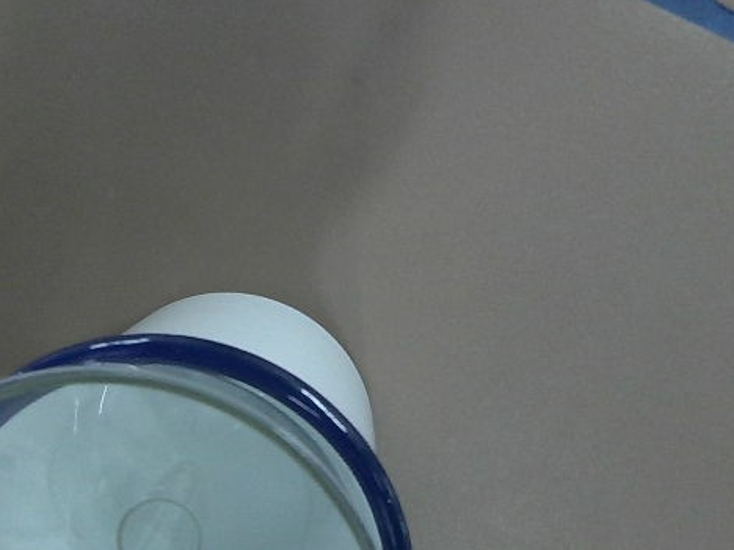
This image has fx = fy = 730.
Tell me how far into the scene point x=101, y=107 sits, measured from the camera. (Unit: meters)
0.236 meters

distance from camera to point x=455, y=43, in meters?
0.237 meters

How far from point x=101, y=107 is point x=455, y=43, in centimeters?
11.9 centimeters

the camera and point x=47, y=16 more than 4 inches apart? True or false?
True

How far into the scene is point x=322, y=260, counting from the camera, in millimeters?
245 millimeters

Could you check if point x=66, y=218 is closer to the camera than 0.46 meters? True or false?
True

